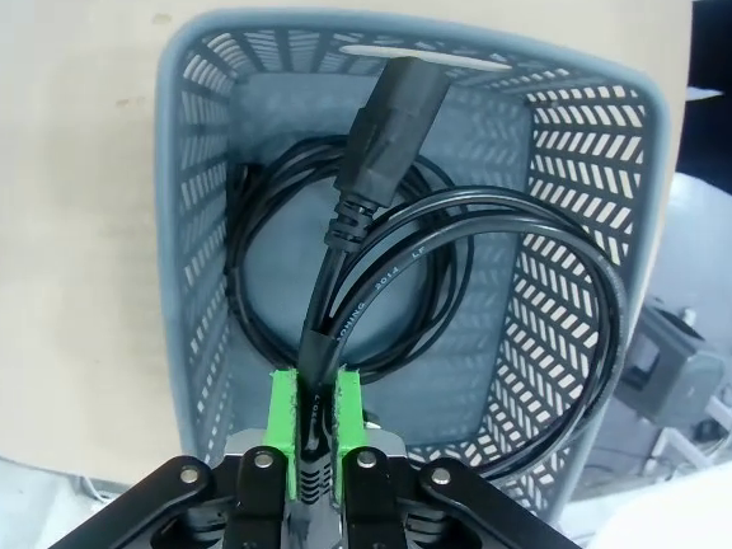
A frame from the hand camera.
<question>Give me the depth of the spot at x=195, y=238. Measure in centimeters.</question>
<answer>Around 20.5 centimetres</answer>
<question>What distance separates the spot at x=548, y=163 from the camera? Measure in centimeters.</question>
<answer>Around 28.2 centimetres</answer>
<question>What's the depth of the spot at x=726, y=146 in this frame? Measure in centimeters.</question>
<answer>Around 56.2 centimetres</answer>
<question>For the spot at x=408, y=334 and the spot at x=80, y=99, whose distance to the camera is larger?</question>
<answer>The spot at x=408, y=334</answer>
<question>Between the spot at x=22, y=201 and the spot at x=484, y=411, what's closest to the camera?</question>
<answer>The spot at x=22, y=201</answer>
